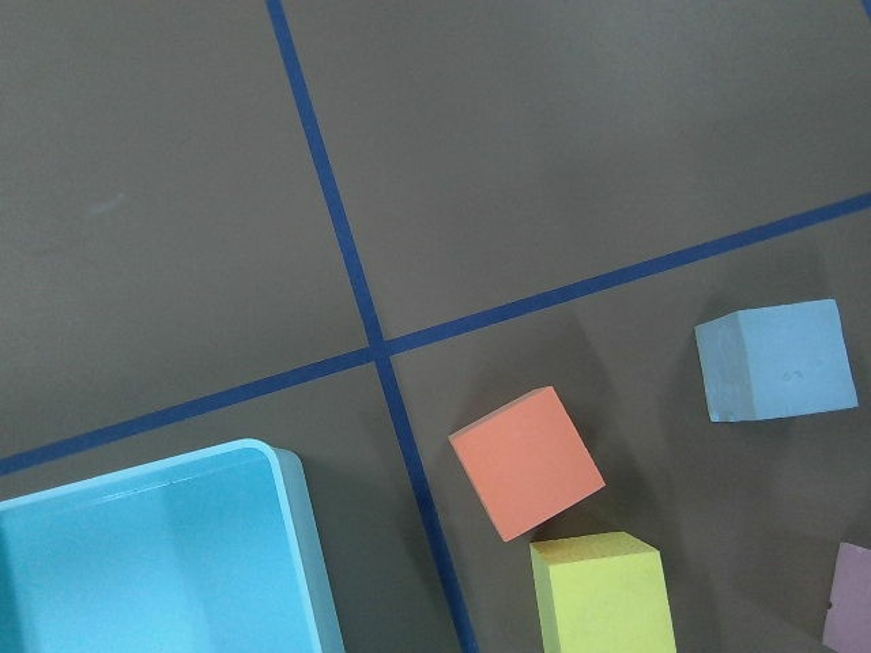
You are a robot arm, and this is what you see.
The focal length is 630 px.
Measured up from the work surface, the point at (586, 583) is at 6.2 centimetres.
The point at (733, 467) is 0.0 centimetres above the work surface.
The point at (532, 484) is 5.8 centimetres above the work surface.
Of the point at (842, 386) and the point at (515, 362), the point at (515, 362) is lower.
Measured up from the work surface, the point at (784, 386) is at 5.8 centimetres.
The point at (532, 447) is 5.9 centimetres above the work surface.
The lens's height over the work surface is 39.9 centimetres.
